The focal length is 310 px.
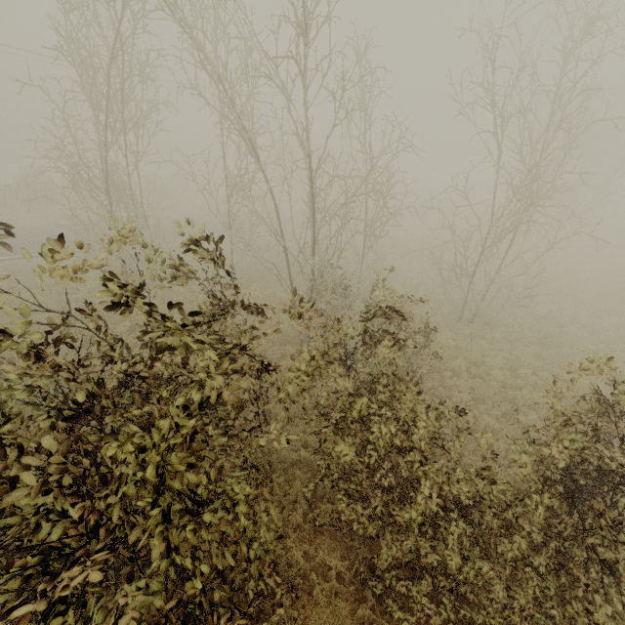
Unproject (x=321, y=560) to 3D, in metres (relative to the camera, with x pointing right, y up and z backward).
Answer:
(0.18, -4.87, -6.15)

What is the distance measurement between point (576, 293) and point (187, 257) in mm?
22864

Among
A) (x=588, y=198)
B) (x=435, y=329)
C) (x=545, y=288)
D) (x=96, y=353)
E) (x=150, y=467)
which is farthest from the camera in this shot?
(x=588, y=198)

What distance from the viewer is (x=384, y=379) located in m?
4.91

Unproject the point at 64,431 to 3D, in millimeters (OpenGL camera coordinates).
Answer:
(-2519, -1207, -3180)

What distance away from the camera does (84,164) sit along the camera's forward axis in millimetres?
11773

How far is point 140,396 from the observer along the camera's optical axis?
2.71 m

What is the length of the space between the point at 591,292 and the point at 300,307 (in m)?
20.9

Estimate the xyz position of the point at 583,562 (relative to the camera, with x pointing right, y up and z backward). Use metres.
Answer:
(3.60, -3.32, -4.16)

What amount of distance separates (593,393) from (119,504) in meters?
6.34

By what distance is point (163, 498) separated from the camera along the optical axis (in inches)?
85.6

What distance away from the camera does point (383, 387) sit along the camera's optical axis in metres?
5.18

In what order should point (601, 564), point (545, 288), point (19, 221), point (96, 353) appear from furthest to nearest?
point (19, 221) > point (545, 288) > point (96, 353) > point (601, 564)

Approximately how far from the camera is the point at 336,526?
6.07 metres

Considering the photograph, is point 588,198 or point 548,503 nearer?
point 548,503

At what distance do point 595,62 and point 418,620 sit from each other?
1678 cm

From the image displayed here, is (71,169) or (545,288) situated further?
(545,288)

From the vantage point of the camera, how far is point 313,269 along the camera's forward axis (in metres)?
9.00

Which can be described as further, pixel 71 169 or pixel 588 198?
pixel 588 198

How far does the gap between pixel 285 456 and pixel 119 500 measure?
602cm
